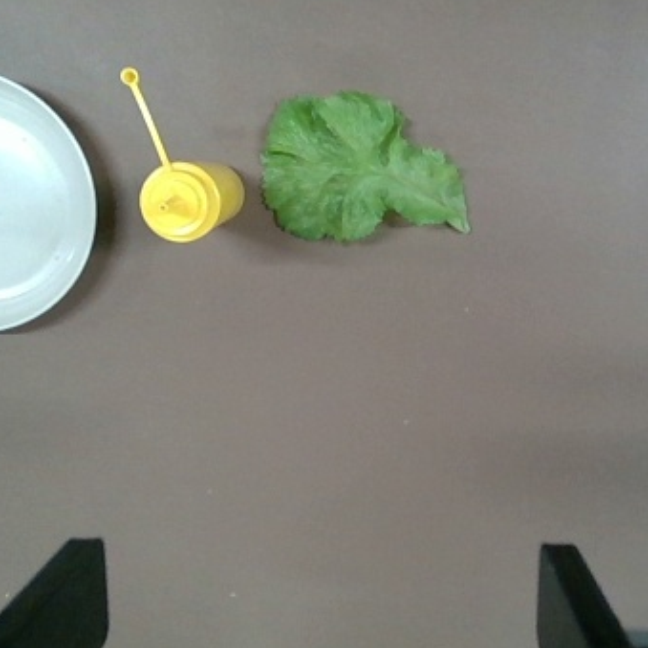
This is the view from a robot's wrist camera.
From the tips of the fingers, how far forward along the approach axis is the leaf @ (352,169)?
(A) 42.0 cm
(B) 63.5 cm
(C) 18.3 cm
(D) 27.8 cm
(A)
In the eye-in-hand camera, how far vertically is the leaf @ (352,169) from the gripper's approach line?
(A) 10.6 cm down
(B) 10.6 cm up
(B)
